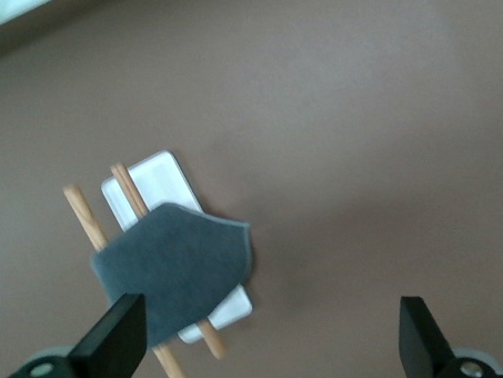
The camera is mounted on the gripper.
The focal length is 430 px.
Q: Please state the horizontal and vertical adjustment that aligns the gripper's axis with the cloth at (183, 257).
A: 12.1cm left, 9.5cm down
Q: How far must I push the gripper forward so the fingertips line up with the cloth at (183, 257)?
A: Approximately 30.2cm
